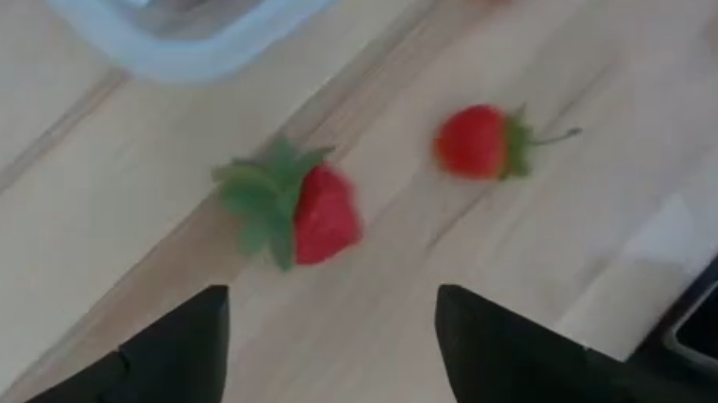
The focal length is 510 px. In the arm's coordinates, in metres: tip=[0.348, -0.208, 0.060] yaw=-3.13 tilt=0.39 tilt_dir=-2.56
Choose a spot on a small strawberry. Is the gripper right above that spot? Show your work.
Small strawberry: at (482, 142)
Spot straight below the gripper: (261, 256)
Offset right in the image ~ 0.073 m
Offset up in the image ~ 0.037 m
Image right, in the arm's axes = (cos(yaw), sin(yaw)) = (cos(-3.13), sin(-3.13)) = (-1.000, -0.012)
Image up, in the arm's axes = (-sin(yaw), cos(yaw)) = (0.012, -1.000)
Move = offset right * image right + offset up * image up = 0.073 * (-1.000, -0.012) + 0.037 * (0.012, -1.000) = (-0.073, -0.038) m
Goal = tip + move = (0.348, -0.208) + (-0.073, -0.038) = (0.275, -0.246) m
Distance to move = sqrt((-0.073)**2 + (-0.038)**2) = 0.082 m
Lined up (within 0.02 m)? 0.082 >= 0.02, so no
